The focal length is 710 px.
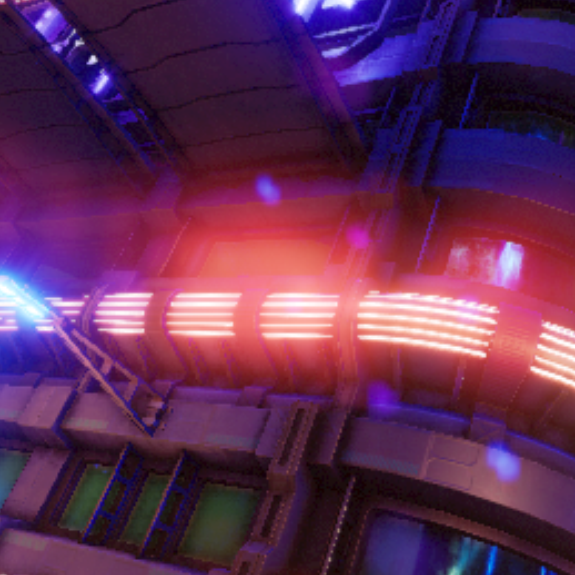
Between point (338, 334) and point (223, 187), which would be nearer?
point (338, 334)

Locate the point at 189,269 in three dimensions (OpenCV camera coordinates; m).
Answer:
(-1.78, -0.32, 13.87)

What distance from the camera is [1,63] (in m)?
14.0

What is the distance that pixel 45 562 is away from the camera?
1041 centimetres

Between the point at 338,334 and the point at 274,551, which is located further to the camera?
the point at 338,334

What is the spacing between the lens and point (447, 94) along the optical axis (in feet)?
42.6

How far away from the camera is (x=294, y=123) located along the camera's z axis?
40.5 ft

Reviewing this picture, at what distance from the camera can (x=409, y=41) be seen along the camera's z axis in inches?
550

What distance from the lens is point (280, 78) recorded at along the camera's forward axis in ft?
38.3

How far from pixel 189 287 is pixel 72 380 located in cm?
275

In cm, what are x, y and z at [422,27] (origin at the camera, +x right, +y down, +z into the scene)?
(270, -505, 1378)

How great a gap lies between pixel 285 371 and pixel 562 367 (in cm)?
413

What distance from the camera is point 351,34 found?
54.0 ft

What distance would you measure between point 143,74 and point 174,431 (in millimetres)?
6250

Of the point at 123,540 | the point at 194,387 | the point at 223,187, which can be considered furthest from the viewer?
the point at 223,187

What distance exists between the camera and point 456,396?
9.11 m

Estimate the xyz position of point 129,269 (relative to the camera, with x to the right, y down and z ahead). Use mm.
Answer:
(-3070, -334, 14730)

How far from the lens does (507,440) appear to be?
8.84 m

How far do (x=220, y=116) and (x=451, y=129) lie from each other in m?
4.10

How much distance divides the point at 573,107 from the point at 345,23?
20.6 ft

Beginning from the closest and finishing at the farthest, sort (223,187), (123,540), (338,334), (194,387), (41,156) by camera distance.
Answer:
1. (338,334)
2. (123,540)
3. (194,387)
4. (223,187)
5. (41,156)

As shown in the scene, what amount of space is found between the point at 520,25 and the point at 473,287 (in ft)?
19.2

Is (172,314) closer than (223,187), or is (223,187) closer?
(172,314)
